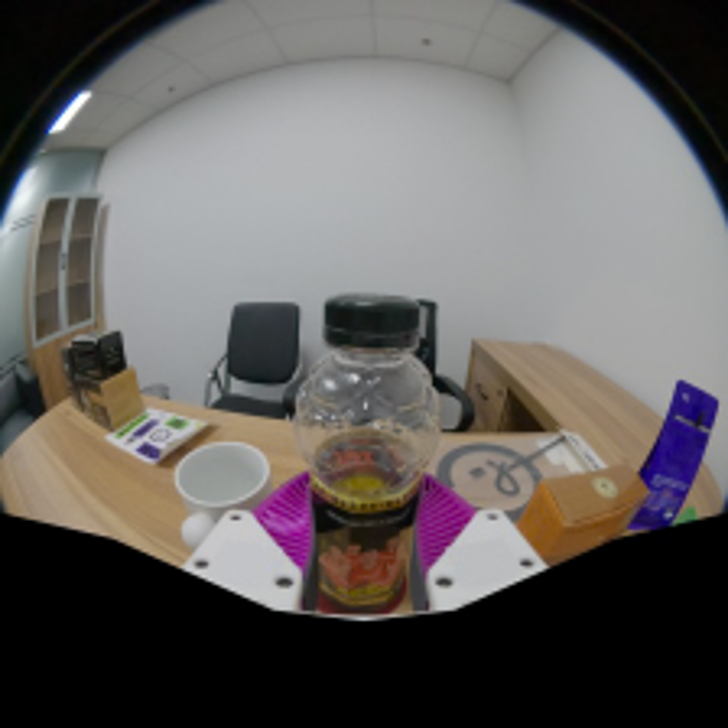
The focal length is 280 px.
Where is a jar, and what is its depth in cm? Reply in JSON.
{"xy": [368, 414], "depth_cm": 9.8}
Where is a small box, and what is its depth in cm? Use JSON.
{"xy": [567, 518], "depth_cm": 16.3}
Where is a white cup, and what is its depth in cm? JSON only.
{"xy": [216, 479], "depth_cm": 24.0}
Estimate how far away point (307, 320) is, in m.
1.534
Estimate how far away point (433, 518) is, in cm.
9.6
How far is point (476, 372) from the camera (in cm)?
108.2
